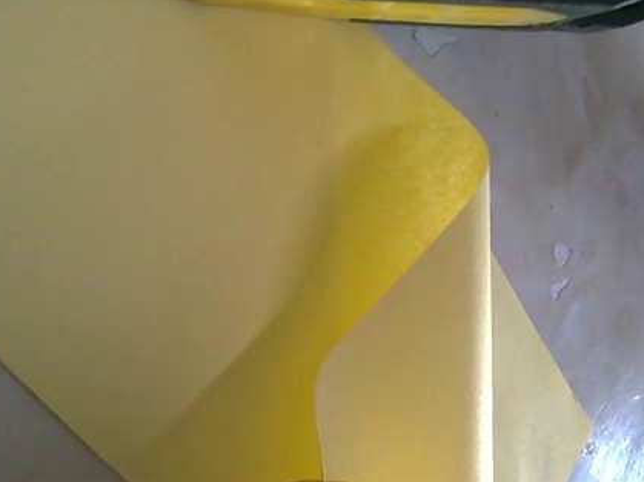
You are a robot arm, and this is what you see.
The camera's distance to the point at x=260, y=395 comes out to 11 cm.
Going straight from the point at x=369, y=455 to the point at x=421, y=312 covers 3 cm.
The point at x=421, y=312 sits 12 cm from the camera.
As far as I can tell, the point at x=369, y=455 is 11 cm from the camera.
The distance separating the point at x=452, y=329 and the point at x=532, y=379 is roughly 5 cm.
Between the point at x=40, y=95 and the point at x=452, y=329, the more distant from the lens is the point at x=452, y=329.
